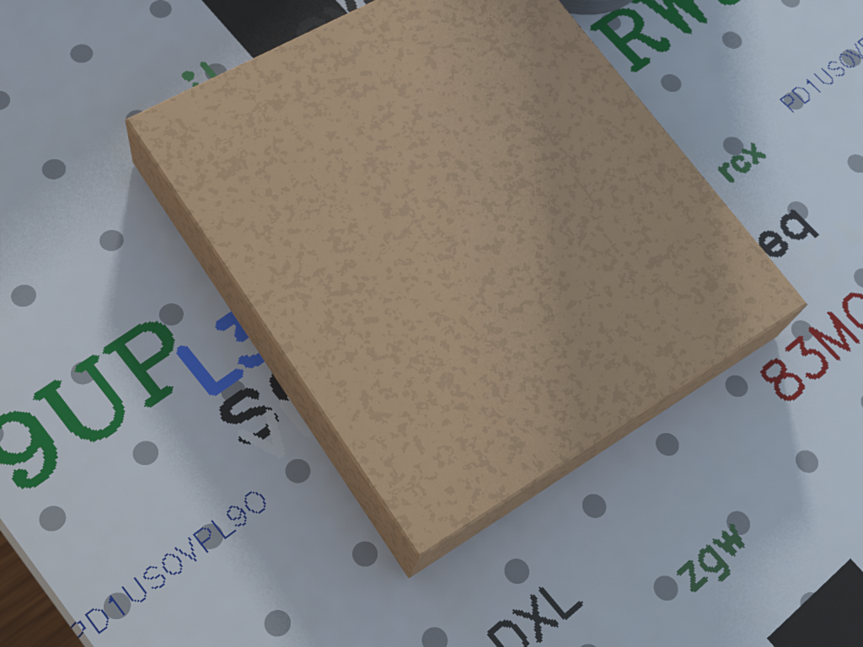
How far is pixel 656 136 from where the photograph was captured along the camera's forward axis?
0.428 metres

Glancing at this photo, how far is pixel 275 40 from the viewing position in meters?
0.459

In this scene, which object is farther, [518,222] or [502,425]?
[518,222]

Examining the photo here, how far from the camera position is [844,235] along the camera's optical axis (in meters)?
0.456

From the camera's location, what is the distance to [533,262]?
403 millimetres

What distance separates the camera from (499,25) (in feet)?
1.438

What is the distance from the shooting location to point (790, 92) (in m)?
0.478

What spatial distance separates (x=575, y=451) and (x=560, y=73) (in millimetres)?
135

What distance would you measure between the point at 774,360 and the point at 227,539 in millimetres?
193

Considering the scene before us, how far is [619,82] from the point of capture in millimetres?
435

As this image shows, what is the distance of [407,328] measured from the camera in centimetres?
38.9

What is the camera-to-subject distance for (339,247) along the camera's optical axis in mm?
397

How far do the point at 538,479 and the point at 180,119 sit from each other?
16.3cm

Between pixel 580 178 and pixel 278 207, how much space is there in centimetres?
10.0

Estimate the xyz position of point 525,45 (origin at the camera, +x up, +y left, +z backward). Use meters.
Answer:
(0.096, -0.032, -0.436)

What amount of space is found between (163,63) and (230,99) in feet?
0.165

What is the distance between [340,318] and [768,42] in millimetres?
214

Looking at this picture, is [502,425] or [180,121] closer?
[502,425]

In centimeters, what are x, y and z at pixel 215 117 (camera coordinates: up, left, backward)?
(6.7, 7.0, -41.0)

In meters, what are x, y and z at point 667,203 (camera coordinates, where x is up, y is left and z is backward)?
(0.040, -0.078, -0.418)
